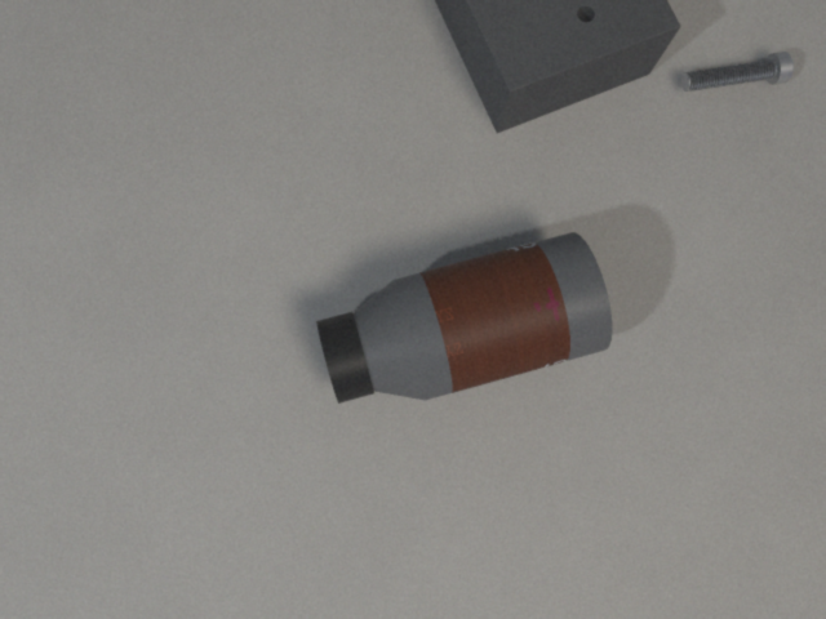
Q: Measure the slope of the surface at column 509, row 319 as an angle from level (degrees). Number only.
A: 14
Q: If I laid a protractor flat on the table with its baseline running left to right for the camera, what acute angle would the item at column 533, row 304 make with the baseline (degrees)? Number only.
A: 16
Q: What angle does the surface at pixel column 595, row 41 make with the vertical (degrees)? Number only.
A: 90
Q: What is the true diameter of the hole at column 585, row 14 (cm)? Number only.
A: 0.7
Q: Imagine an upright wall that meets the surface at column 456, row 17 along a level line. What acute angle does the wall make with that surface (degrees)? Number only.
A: 0
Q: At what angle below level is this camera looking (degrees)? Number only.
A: 79
